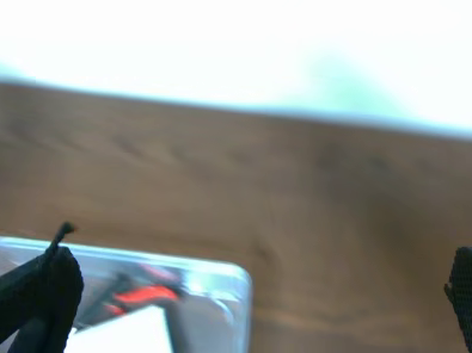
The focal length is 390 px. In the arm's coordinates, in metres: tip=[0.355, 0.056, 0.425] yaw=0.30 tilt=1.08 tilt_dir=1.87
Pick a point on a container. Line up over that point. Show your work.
Container: pixel (215, 305)
Spot straight below the gripper: below the image
Gap right in the image: about -0.063 m
Gap up in the image: about 0.096 m
Image right, in the arm's axes = (cos(yaw), sin(yaw)) = (cos(0.30), sin(0.30)) = (0.955, 0.296)
Image up, in the arm's axes = (-sin(yaw), cos(yaw)) = (-0.296, 0.955)
Move = gap right * image right + gap up * image up = -0.063 * (0.955, 0.296) + 0.096 * (-0.296, 0.955) = (-0.089, 0.073) m
Goal = tip + move = (0.355, 0.056) + (-0.089, 0.073) = (0.266, 0.129) m
Distance to move = sqrt((-0.089)^2 + 0.073^2) = 0.115 m
Lined up already (within 0.02 m)? 0.115 >= 0.02, so no
